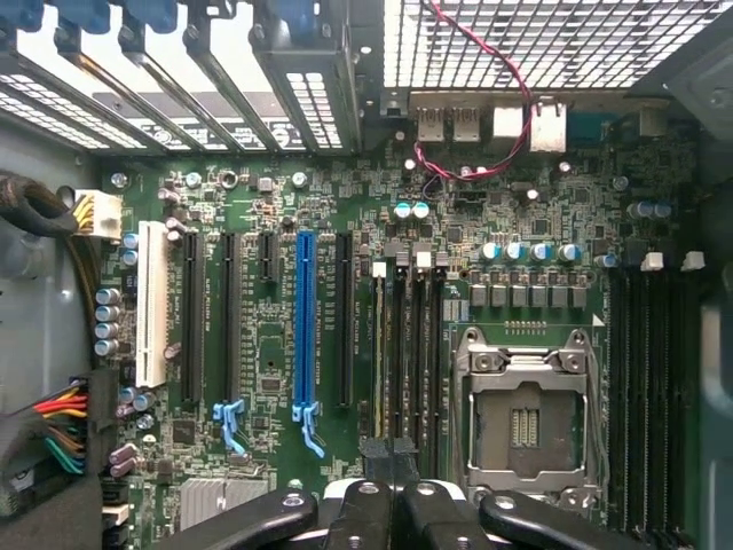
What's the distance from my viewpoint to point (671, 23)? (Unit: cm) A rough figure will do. It's about 15 cm away.
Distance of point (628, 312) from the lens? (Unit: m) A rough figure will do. The camera is 0.24 m from point (628, 312).
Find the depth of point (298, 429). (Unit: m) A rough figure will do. 0.24 m from the camera.
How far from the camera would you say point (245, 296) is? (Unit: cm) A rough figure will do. It's about 24 cm away.
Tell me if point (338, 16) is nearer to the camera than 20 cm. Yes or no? Yes.
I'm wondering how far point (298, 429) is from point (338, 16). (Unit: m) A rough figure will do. Roughly 0.19 m in a straight line.
